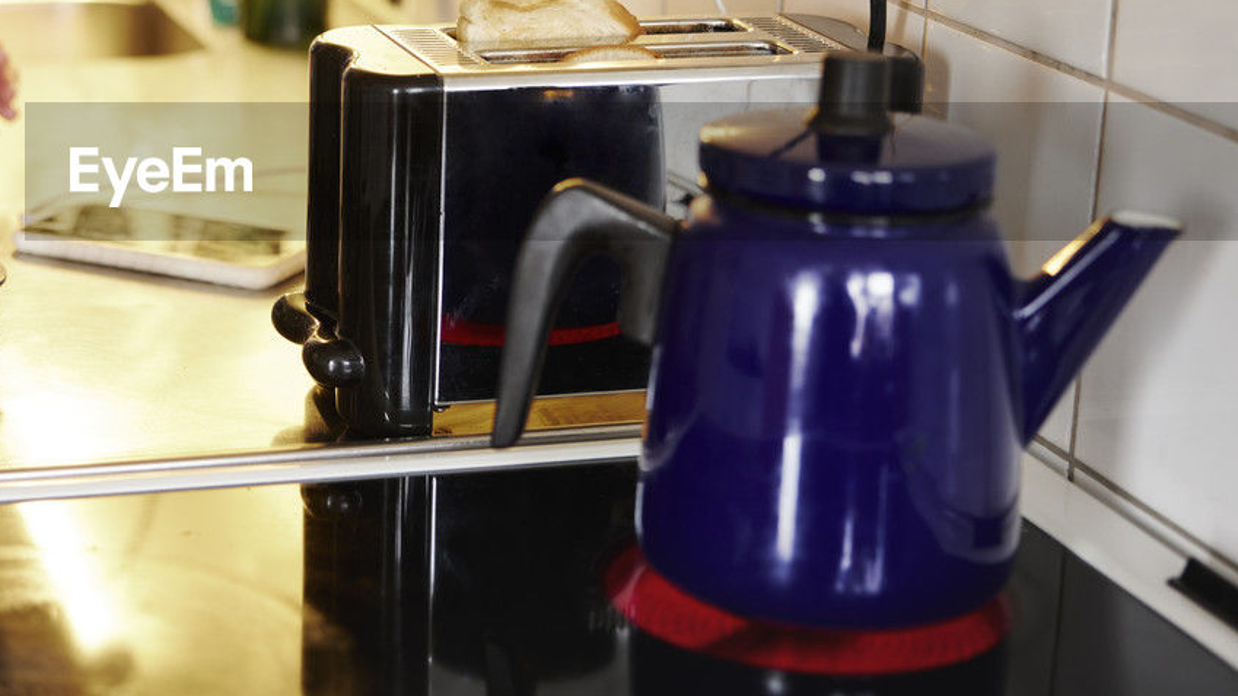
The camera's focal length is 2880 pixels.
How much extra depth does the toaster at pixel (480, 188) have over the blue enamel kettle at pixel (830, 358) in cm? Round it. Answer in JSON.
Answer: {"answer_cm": 19}
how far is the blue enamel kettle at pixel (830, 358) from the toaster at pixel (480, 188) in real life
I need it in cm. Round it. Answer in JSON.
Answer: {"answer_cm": 23}
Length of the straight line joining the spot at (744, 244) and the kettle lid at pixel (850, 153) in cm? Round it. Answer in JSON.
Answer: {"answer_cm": 5}
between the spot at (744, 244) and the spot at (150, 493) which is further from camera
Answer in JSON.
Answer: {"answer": "spot at (150, 493)"}
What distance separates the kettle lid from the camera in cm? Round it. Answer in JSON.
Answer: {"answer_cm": 109}
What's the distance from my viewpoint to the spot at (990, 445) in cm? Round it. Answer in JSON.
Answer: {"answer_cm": 111}
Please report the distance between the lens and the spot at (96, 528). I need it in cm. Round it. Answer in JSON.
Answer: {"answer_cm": 125}
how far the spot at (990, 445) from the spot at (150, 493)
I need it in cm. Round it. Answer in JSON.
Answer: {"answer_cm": 38}
